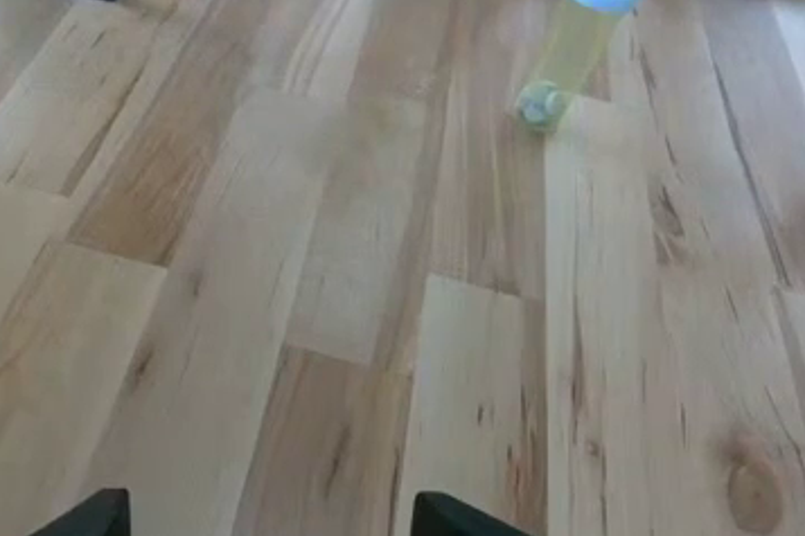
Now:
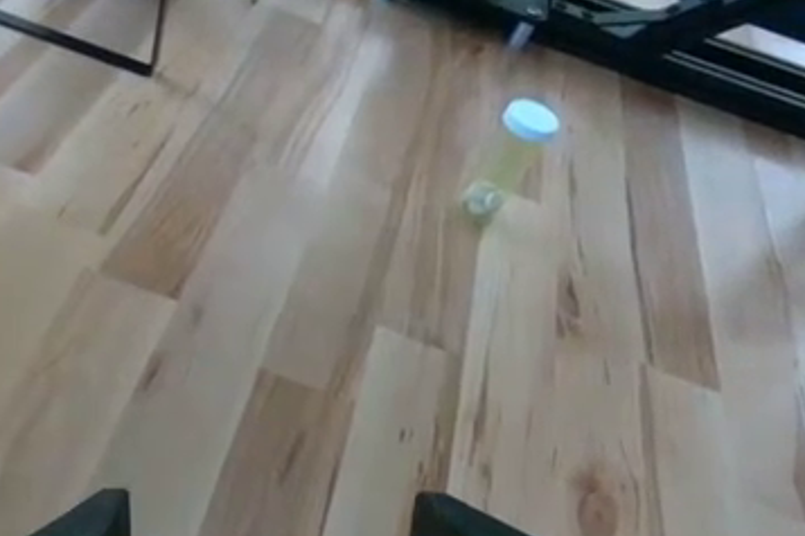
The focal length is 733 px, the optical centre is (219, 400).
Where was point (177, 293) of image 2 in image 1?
[166, 259]
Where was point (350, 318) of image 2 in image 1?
[393, 267]
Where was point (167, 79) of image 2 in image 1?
[137, 1]
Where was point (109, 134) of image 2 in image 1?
[69, 71]
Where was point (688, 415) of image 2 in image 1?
out of view
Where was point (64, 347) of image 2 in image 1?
[24, 343]
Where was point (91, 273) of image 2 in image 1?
[55, 244]
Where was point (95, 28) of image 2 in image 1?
out of view
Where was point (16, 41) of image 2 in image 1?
out of view
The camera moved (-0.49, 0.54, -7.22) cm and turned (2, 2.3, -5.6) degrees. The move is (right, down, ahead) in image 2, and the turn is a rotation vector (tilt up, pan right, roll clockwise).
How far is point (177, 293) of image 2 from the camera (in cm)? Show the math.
In image 1: (166, 259)
Lens distortion: small
Corrected for the turn = (166, 259) rotated by (-2, -2.3, 5.6) degrees = (150, 279)
Shift in x = 150 - 177 = -27 px
Pixels from centre = 150 - 219 = -69 px
Depth = (focal length * move right - pixels from centre * move ahead) / shift = (733 * (-0.49) - (-69) * (-7.22)) / (-27) = (-359.17 - 498.18) / (-27) = -857.35 / (-27) = 31.8 cm
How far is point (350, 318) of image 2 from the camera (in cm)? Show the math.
In image 1: (393, 267)
Lens distortion: small
Corrected for the turn = (393, 267) rotated by (-2, -2.3, 5.6) degrees = (372, 310)
Shift in x = 372 - 350 = 22 px
Pixels from centre = 372 - 219 = 153 px
Depth = (focal length * move right - pixels from centre * move ahead) / shift = (733 * (-0.49) - 153 * (-7.22)) / 22 = (-359.17 - (-1104.66)) / 22 = 745.49 / 22 = 33.9 cm
